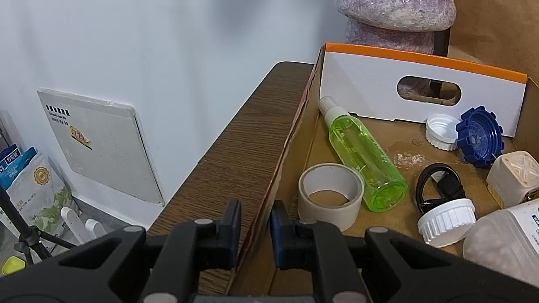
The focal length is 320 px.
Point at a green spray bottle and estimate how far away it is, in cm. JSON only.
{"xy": [362, 159], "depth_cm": 24.0}
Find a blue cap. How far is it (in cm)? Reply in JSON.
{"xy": [479, 140], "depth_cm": 24.2}
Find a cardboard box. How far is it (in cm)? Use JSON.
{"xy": [293, 133], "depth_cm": 19.6}
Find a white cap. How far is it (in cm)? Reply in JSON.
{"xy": [442, 131], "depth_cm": 27.4}
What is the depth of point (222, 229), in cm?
9.8
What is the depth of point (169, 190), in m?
0.832
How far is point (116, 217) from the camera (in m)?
1.088
